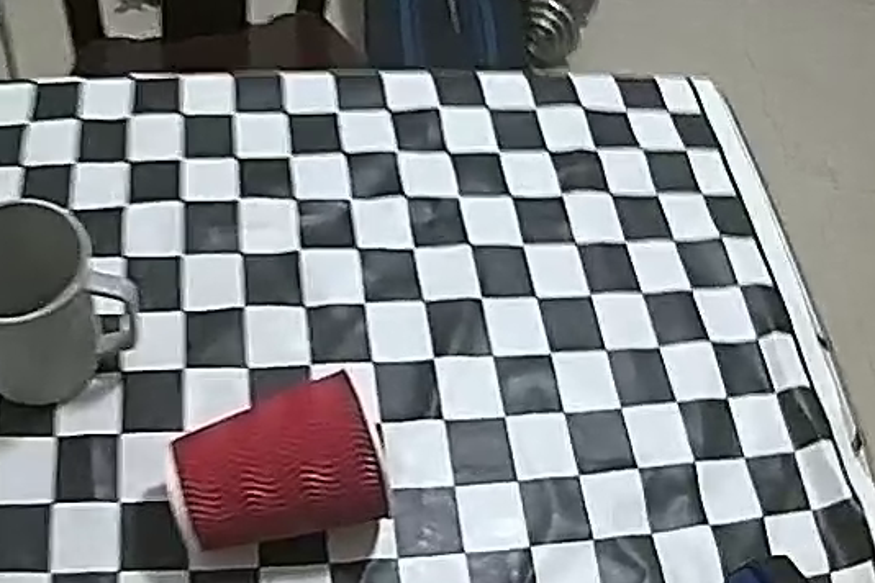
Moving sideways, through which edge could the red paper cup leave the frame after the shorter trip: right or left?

left

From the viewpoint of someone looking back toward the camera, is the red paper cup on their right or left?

right

